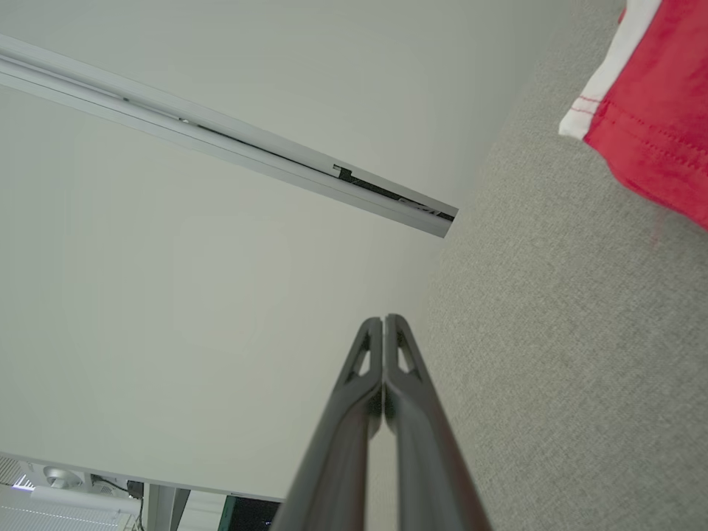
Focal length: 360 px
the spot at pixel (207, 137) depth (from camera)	66 centimeters.
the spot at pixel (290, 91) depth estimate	63 centimeters.
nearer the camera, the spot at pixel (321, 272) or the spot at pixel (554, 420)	The spot at pixel (554, 420).
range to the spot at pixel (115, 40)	60 centimeters.
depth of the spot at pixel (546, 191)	23 centimeters.
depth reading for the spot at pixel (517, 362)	20 centimeters.
